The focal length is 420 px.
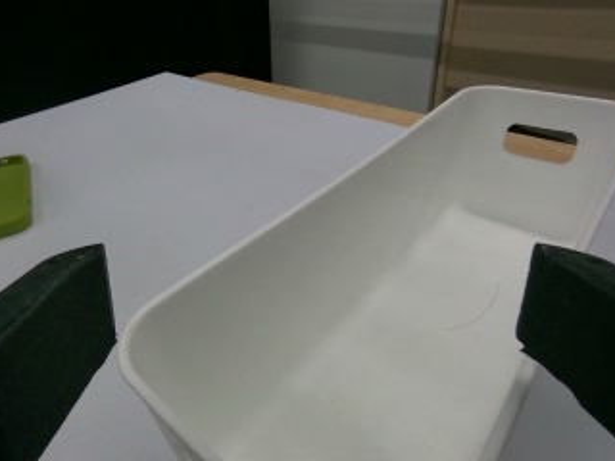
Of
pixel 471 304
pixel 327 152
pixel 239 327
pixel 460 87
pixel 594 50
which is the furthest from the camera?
pixel 460 87

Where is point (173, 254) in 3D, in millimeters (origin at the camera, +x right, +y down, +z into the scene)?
(-97, 17, 297)

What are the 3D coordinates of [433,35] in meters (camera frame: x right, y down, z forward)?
(0.421, -0.658, 1.436)

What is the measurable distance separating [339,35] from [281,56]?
12.03 inches

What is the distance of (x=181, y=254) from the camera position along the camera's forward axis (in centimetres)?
29.7

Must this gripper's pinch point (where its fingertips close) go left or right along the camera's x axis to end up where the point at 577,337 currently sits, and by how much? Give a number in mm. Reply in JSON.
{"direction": "right", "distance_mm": 50}

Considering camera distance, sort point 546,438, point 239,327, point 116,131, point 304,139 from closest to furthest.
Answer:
point 239,327, point 546,438, point 304,139, point 116,131

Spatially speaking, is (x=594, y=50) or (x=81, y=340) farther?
(x=594, y=50)

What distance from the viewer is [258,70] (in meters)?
1.748

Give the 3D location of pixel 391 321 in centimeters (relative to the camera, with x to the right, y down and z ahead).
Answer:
(4.7, 5.1, 24.0)

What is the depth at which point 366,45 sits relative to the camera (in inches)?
62.10

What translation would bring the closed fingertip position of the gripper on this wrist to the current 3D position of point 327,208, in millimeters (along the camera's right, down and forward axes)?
(8, -16, 73)

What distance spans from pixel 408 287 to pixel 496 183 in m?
0.106

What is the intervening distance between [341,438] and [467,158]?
0.208 metres

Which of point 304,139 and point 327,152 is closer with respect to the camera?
point 327,152

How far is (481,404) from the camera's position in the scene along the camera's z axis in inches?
7.79

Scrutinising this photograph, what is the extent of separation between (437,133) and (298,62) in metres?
1.669

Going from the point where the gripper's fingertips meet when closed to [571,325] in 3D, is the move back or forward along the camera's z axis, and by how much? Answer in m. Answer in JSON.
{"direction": "back", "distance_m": 0.030}

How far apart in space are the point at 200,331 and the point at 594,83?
1.466 metres

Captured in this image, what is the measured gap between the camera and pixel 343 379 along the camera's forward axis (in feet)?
0.685

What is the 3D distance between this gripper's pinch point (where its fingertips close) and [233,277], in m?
0.048

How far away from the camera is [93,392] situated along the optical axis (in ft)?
0.671

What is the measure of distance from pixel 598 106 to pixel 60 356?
28.9cm

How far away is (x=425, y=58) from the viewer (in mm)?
1486

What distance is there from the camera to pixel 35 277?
70mm

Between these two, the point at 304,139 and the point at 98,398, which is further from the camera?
the point at 304,139

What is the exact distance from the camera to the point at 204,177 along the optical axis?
392 mm
